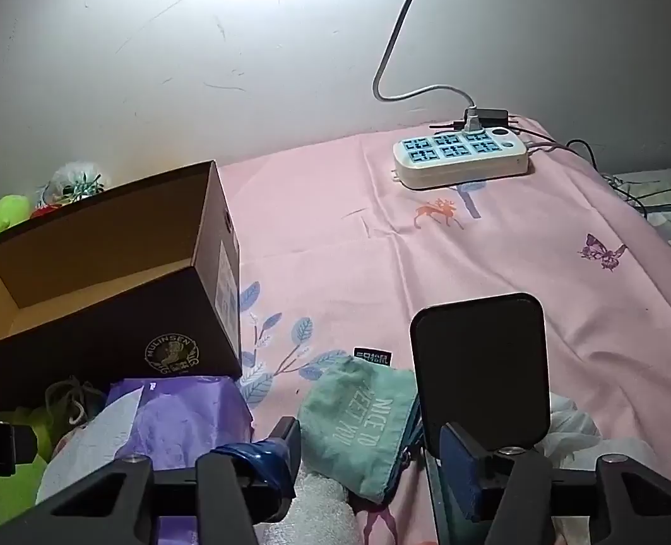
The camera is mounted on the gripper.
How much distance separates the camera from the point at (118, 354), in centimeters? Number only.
32.7
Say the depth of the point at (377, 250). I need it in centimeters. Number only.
47.4
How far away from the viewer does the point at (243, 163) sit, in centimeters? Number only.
71.2
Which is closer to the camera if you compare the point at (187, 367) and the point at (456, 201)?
point at (187, 367)
